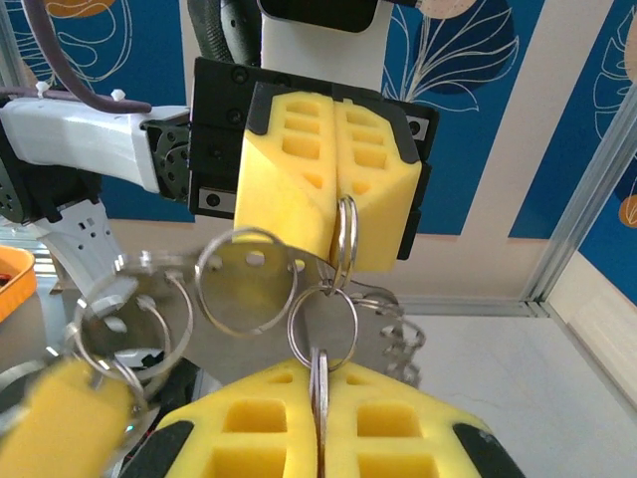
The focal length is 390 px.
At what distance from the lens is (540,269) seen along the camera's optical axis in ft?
2.873

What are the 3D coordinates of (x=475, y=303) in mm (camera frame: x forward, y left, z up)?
(888, -362, -146)

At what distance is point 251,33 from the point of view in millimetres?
202

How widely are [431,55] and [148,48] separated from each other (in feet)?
1.423

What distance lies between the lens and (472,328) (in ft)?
2.549

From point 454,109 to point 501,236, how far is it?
313mm

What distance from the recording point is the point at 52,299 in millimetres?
713

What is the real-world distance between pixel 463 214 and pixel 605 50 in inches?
13.71

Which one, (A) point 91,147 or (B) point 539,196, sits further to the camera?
(B) point 539,196

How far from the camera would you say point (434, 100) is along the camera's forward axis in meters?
0.655

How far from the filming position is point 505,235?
2.712 ft

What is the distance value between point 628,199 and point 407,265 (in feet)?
1.377

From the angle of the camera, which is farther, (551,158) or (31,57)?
(551,158)

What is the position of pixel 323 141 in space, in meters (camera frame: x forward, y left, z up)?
(0.108, -0.002, 0.027)

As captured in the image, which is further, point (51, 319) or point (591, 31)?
point (51, 319)

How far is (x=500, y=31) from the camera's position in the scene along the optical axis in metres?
0.603

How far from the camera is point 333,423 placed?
64 millimetres

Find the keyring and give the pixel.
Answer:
(344, 232)
